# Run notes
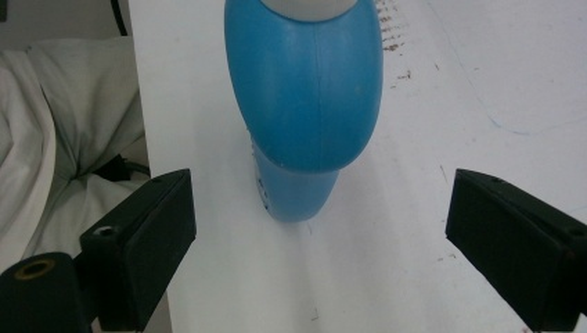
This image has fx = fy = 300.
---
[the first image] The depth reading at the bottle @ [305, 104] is nine centimetres.
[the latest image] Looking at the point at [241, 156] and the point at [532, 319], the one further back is the point at [241, 156].
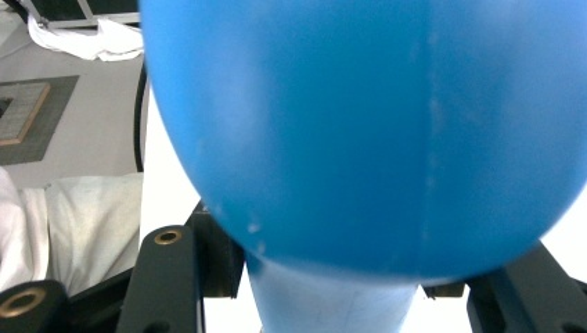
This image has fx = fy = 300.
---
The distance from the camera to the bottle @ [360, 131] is four centimetres.
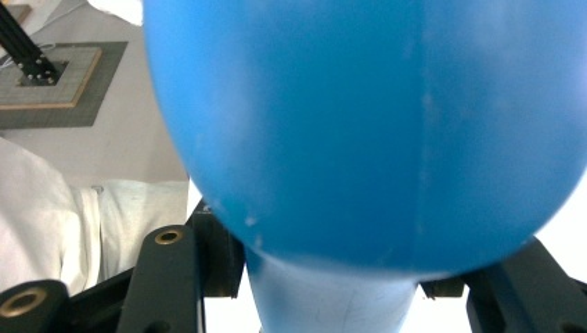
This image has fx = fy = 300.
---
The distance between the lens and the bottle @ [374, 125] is four centimetres.
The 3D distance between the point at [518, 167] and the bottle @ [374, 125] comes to three centimetres.
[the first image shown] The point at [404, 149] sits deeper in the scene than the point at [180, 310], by five centimetres.
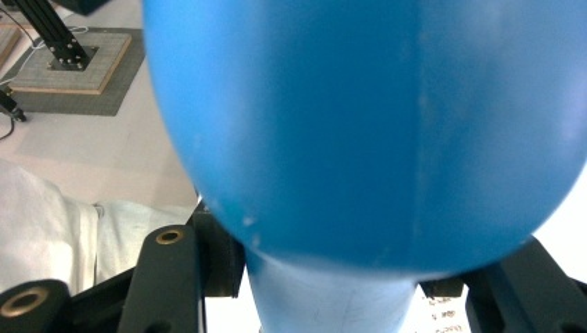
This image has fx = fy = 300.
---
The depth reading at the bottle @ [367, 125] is five centimetres.
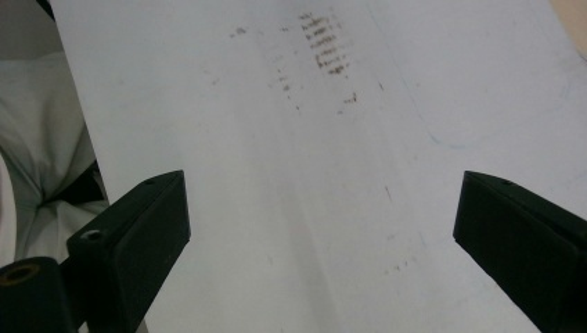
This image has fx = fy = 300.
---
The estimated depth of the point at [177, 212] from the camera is nine centimetres.
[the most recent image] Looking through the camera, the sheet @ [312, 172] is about twenty-eight centimetres away.
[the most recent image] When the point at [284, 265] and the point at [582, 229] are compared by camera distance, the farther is the point at [284, 265].
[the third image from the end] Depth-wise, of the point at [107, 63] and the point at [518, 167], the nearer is the point at [518, 167].
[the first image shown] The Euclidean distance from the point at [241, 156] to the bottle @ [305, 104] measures seventeen centimetres.
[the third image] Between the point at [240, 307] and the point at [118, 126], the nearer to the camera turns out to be the point at [240, 307].
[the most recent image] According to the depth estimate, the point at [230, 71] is twenty-nine centimetres from the camera.
